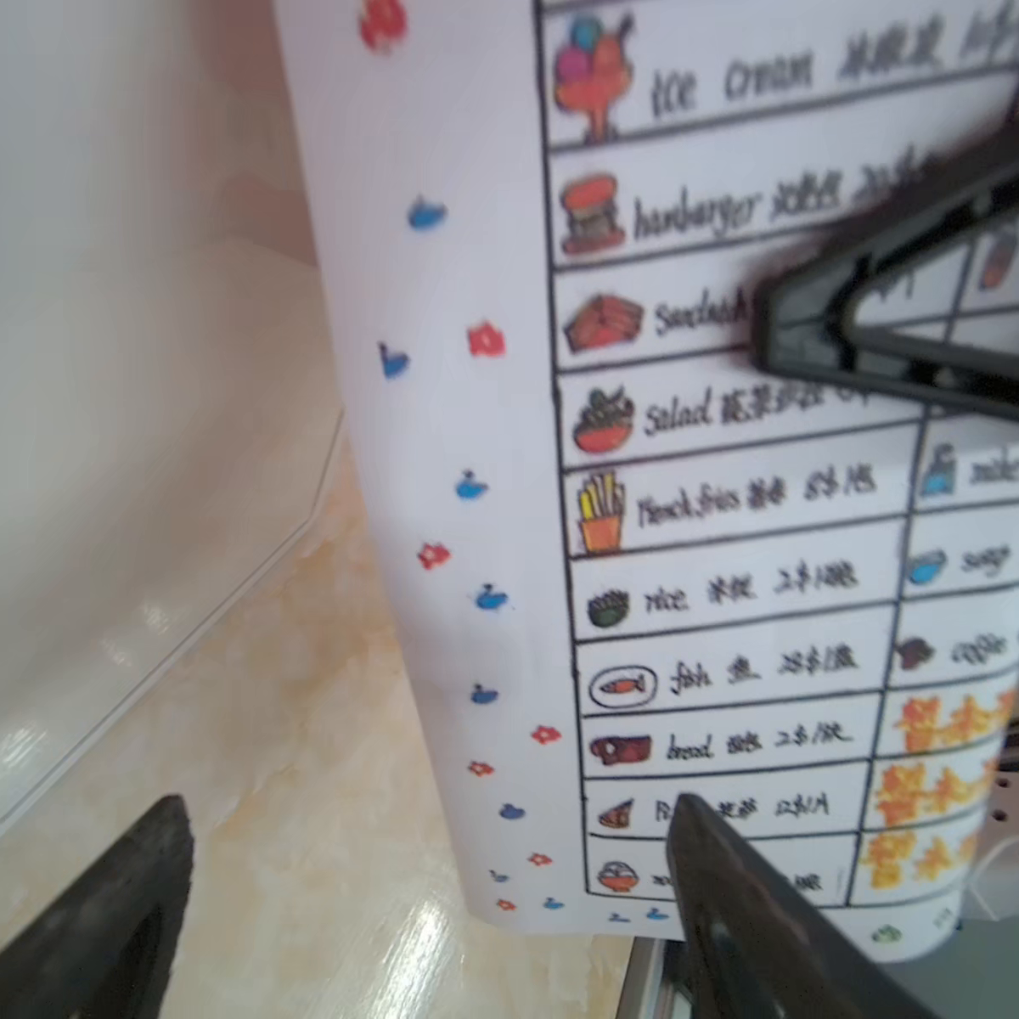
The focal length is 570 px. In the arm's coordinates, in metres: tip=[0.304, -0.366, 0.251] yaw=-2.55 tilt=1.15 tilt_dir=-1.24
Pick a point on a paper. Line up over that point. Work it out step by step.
Paper: at (712, 567)
Where the gripper would land: (181, 893)
Error right in the picture: about 0.048 m
Error up in the picture: about 0.043 m
Picture right, in the arm's axes = (cos(yaw), sin(yaw)) = (cos(-2.55), sin(-2.55)) = (-0.830, -0.558)
Picture up, in the arm's axes = (-sin(yaw), cos(yaw)) = (0.558, -0.830)
Move = error right * picture right + error up * picture up = 0.048 * (-0.830, -0.558) + 0.043 * (0.558, -0.830) = (-0.016, -0.062) m
Target = tip + move = (0.304, -0.366) + (-0.016, -0.062) = (0.288, -0.428) m
Length of the move = sqrt((-0.016)^2 + (-0.062)^2) = 0.064 m
Lined up before the move (within 0.02 m)? 0.064 >= 0.02, so no
